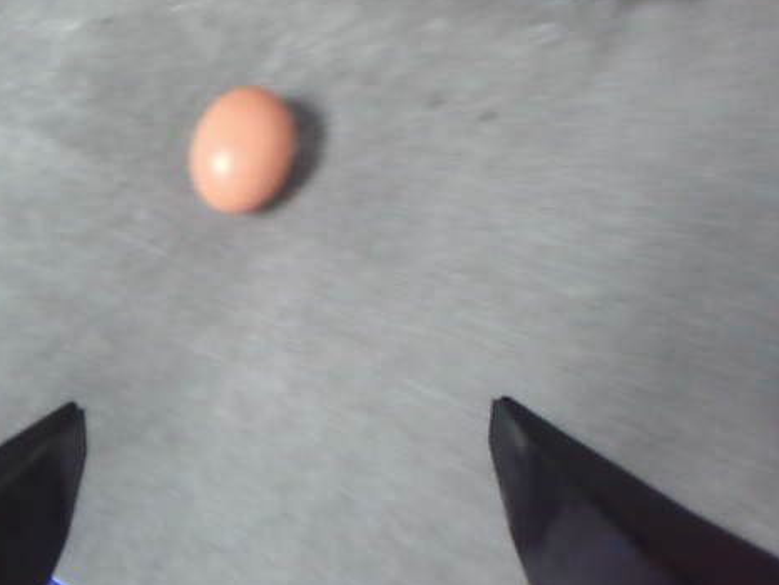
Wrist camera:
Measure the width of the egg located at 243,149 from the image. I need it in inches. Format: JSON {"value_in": 1.8}
